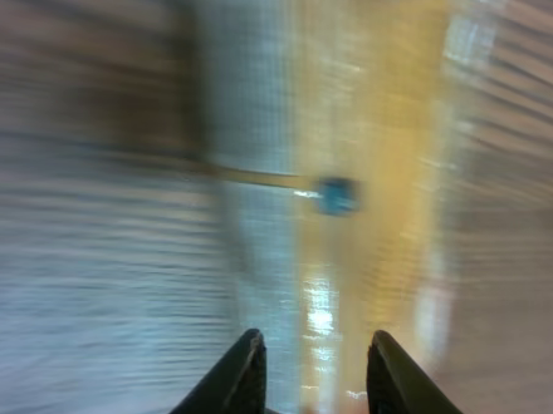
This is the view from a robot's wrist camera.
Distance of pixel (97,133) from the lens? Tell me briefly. 118 mm, roughly.
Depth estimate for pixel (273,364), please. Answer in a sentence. The camera is 164 mm from pixel (273,364).
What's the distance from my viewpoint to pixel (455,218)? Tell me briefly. 168 mm from the camera.
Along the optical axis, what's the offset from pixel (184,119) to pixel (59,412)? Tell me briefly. 21 mm behind.
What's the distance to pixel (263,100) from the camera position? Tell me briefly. About 128 mm from the camera.
